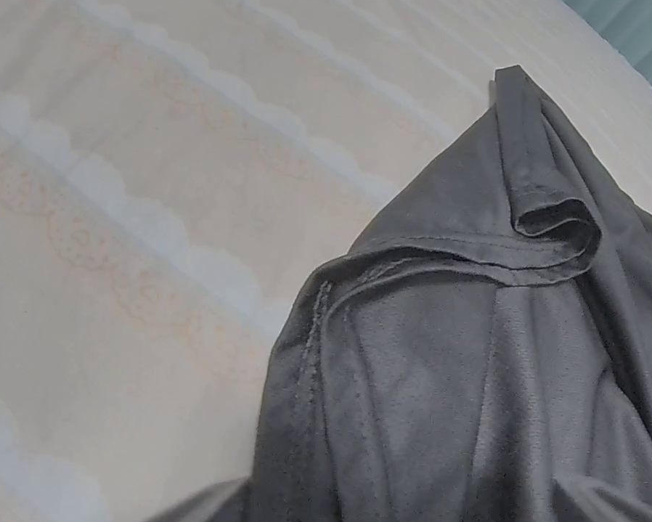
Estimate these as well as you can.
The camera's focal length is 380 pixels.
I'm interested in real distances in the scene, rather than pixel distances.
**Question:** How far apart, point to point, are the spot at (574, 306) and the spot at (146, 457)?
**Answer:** about 18.9 centimetres

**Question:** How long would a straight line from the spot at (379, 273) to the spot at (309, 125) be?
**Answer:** about 7.9 centimetres

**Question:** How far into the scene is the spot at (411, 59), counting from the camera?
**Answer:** about 23.5 centimetres

